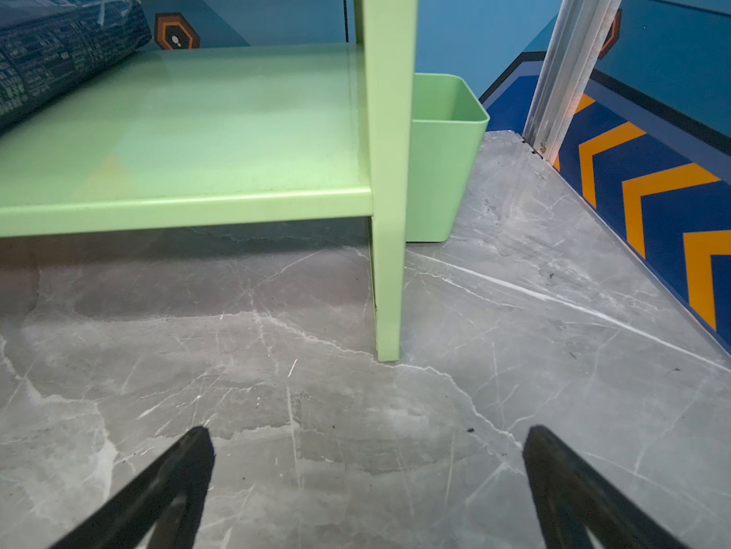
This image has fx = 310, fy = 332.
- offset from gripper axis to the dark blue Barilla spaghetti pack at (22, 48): 6.5 in to the left, 4.3 in up
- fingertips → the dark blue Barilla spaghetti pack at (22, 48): 9.0 in
